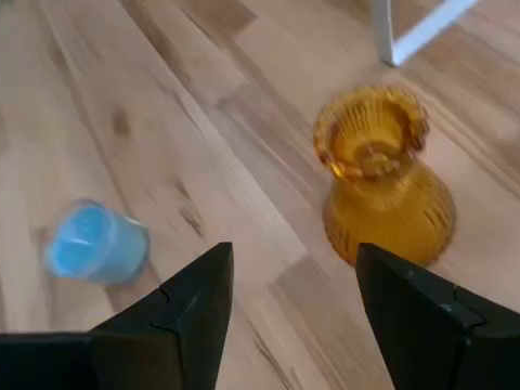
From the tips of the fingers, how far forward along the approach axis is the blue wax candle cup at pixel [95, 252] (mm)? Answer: The blue wax candle cup at pixel [95, 252]: 96 mm.
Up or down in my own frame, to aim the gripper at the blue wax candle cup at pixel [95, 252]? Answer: In the tool frame, the vertical direction toward the blue wax candle cup at pixel [95, 252] is down.
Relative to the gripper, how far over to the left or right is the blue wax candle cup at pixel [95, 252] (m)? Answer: For the blue wax candle cup at pixel [95, 252]: 0.118 m to the left.
